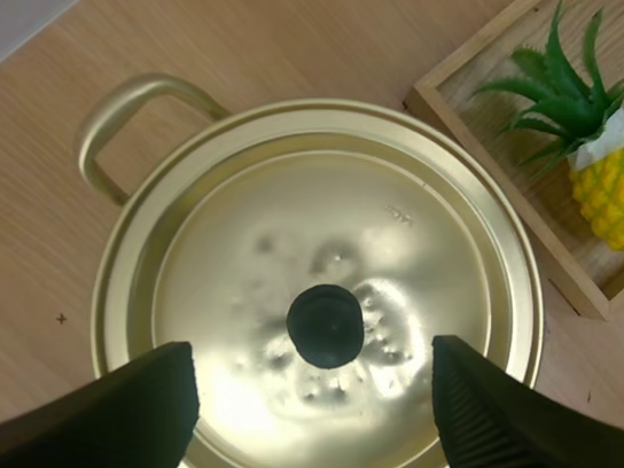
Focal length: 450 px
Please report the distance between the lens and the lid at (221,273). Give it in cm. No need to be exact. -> 17
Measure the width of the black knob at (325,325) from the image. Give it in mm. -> 25
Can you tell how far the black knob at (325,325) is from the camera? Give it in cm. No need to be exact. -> 15
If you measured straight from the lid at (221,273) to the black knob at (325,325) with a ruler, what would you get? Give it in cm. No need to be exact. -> 5
